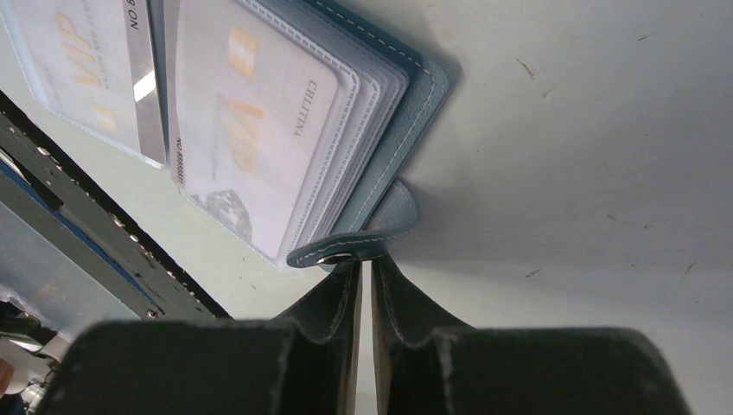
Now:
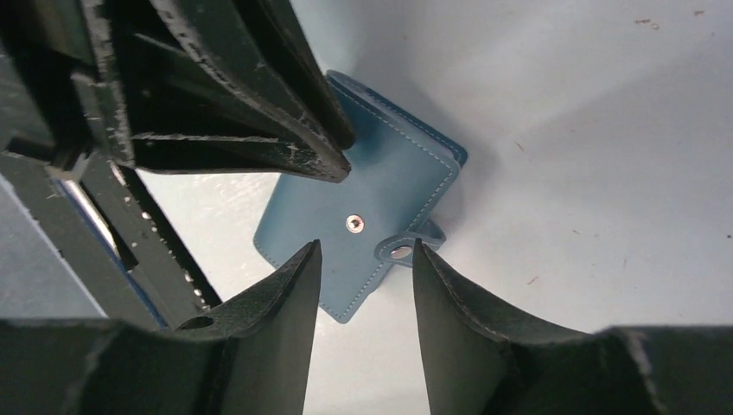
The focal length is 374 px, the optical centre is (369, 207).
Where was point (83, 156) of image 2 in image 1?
moved
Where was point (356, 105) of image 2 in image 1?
moved
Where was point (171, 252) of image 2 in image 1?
[90, 195]
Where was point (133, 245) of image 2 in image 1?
[48, 184]
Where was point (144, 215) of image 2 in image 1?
[41, 150]
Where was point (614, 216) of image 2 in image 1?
[690, 201]
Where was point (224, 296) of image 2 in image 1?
[162, 244]
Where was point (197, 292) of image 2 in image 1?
[133, 238]
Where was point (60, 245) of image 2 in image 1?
out of view
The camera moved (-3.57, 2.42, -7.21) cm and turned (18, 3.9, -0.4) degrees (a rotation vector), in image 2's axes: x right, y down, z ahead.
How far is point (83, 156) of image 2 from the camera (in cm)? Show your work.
In image 1: it moved, so can't triangulate
Depth by eye ≈ 11.2 cm
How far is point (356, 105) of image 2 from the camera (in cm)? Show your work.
In image 1: it moved, so can't triangulate
Depth by eye ≈ 16.2 cm
